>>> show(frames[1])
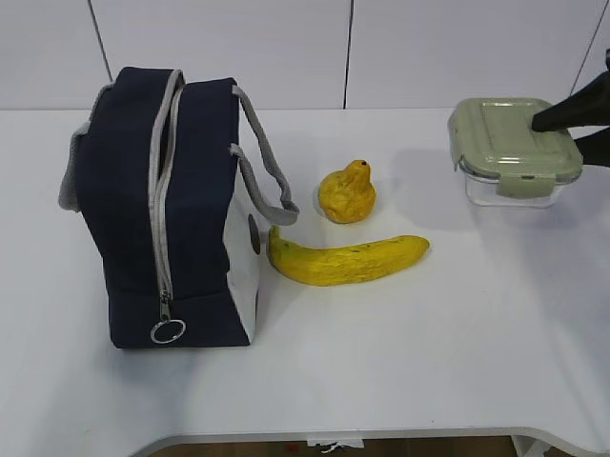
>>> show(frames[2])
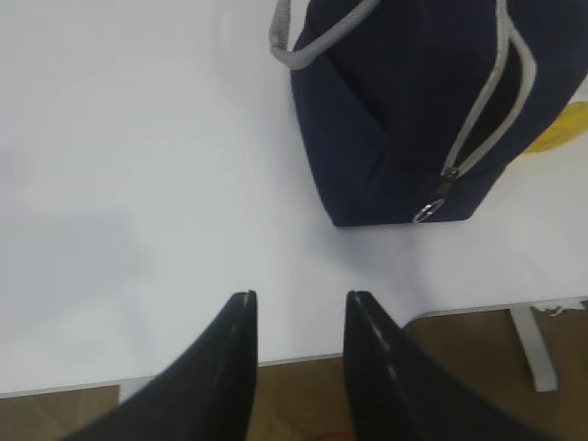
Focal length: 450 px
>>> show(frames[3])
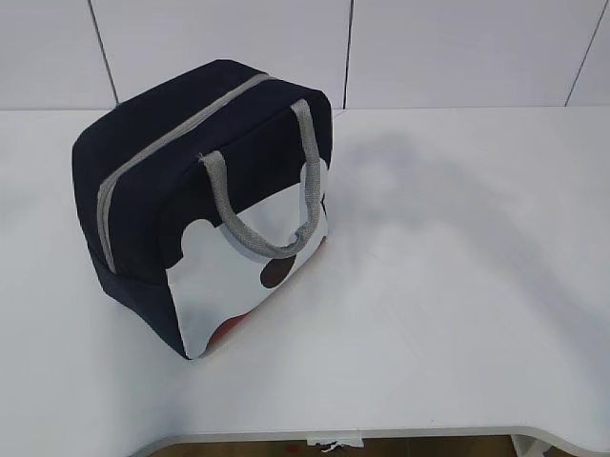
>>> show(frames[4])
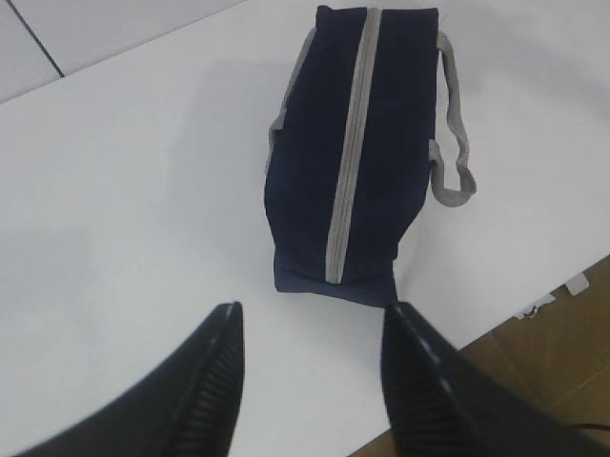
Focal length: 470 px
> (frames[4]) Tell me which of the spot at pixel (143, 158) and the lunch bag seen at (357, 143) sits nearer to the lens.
lunch bag seen at (357, 143)
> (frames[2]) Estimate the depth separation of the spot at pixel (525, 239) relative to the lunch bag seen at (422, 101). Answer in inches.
5.7
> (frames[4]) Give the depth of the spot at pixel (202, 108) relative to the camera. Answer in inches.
25.0
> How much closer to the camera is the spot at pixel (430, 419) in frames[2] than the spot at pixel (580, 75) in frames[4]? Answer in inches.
22.2
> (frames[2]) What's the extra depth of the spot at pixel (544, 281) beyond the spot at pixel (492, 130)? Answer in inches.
4.3
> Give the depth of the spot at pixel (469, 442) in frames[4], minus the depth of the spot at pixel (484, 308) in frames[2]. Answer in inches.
-13.5
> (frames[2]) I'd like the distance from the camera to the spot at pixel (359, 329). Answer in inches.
3.9
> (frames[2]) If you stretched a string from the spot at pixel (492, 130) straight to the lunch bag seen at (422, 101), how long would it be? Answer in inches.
2.3
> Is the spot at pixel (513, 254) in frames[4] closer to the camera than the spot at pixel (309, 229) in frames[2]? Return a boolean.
False
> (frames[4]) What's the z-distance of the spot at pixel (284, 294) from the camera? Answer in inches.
20.3
